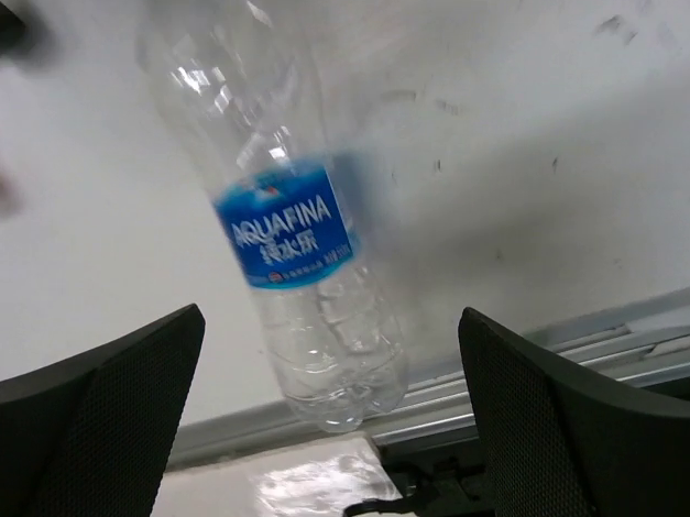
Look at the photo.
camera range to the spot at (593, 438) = 0.066 meters
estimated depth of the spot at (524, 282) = 0.219 meters
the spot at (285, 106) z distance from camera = 0.204 meters
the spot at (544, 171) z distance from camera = 0.194 meters
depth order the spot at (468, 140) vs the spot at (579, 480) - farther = The spot at (468, 140)
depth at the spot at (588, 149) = 0.186 meters
